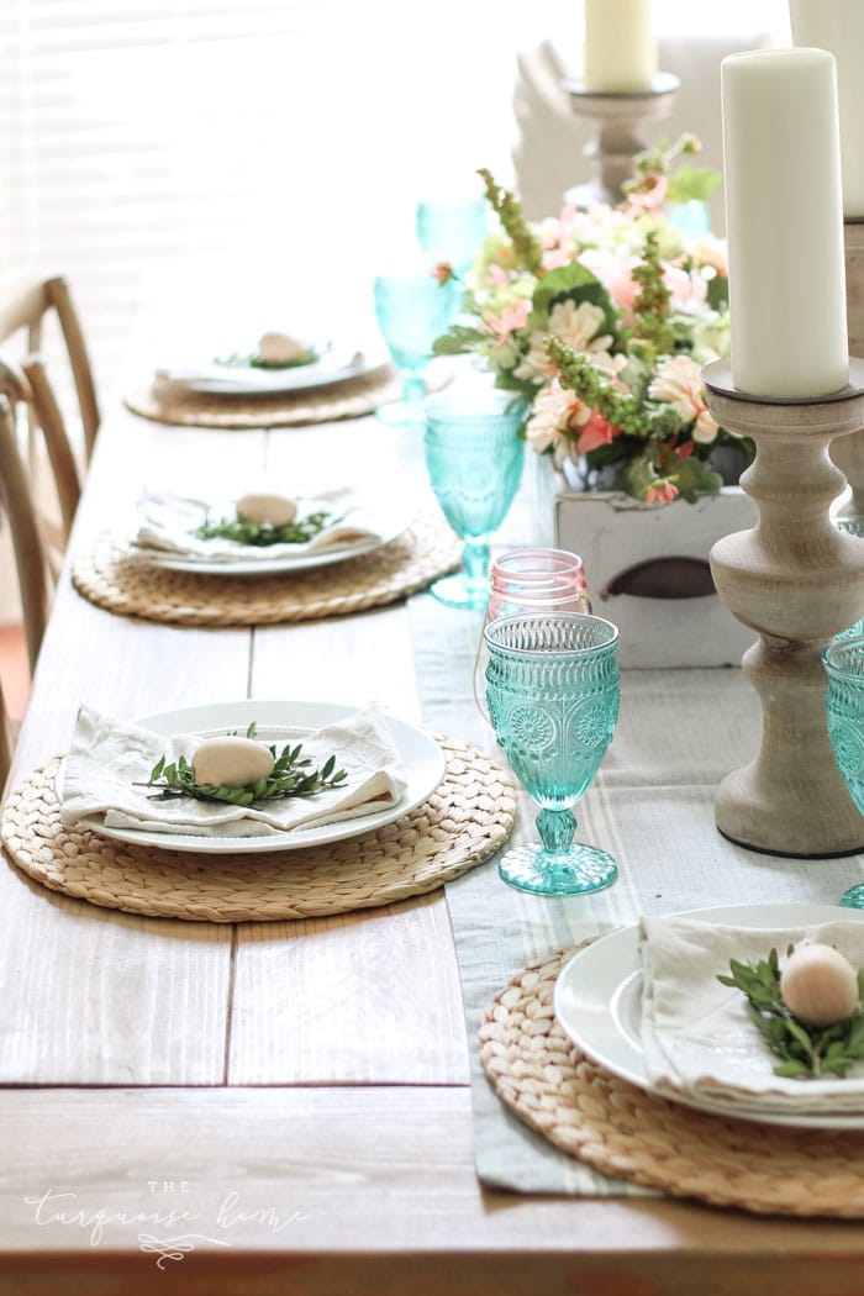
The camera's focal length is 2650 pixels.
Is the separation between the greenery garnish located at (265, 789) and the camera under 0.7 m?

No.

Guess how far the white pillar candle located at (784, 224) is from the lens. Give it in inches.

66.4 in.

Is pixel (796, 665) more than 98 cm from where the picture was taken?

Yes.

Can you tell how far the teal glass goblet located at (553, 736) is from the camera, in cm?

170.1 cm.

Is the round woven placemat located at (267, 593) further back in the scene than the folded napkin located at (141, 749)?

Yes.

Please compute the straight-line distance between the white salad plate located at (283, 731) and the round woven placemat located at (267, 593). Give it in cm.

39.8 cm.

